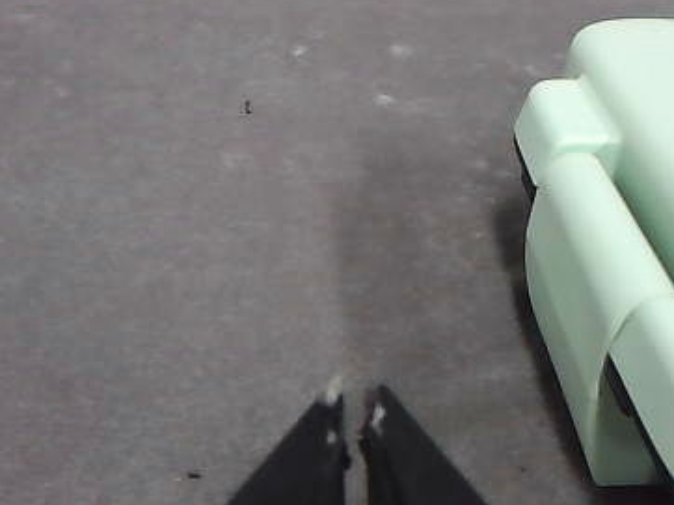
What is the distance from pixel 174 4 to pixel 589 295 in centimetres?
43.1

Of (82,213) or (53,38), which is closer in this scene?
(82,213)

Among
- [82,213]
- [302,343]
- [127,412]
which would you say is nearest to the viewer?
[127,412]

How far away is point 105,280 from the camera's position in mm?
331

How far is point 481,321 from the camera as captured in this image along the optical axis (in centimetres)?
31.6

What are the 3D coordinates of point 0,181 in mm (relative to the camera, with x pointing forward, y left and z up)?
(386, 152, 32)

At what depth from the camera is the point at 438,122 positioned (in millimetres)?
445

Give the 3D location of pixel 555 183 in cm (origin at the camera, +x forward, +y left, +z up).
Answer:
(26.5, -6.9, 2.2)

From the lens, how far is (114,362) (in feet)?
0.967

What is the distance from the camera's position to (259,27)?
1.800 feet

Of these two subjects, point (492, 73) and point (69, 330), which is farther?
point (492, 73)

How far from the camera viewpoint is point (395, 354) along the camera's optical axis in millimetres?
300

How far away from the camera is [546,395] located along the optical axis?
0.935 feet

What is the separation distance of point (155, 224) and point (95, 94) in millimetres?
134

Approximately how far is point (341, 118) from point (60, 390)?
219 mm

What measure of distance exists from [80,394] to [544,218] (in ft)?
0.531

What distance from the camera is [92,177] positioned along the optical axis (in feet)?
1.282

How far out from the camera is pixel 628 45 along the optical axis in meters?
0.310

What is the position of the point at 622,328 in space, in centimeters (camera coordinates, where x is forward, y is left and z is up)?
(21.0, -7.1, -1.9)

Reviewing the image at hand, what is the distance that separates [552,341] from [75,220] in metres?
0.205

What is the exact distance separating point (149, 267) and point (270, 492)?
10.10 inches

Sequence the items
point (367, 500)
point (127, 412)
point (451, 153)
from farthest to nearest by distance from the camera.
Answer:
point (451, 153) → point (127, 412) → point (367, 500)
